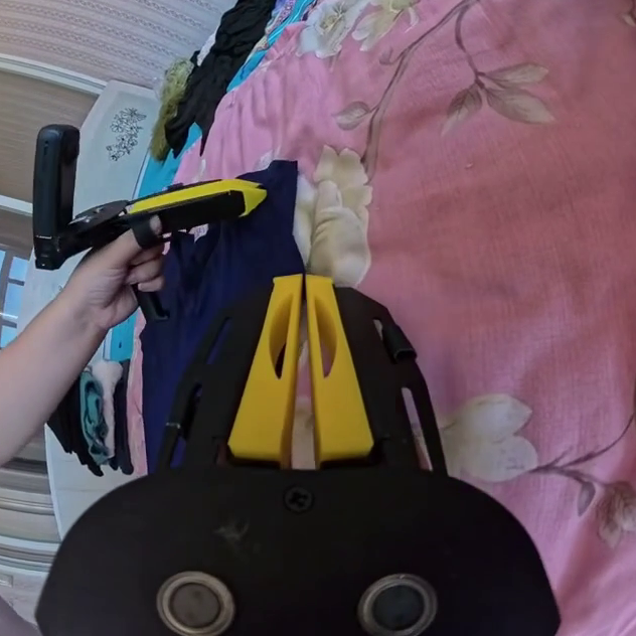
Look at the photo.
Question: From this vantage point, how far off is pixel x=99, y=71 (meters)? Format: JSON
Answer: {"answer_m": 0.906}

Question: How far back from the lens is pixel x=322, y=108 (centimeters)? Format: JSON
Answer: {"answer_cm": 18.6}

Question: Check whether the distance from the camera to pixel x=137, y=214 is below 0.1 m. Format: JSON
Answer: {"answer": false}

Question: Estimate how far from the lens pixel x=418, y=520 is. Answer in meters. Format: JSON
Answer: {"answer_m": 0.046}

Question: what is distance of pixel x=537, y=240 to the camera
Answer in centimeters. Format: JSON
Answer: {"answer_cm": 8.8}

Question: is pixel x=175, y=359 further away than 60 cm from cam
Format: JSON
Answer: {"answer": false}

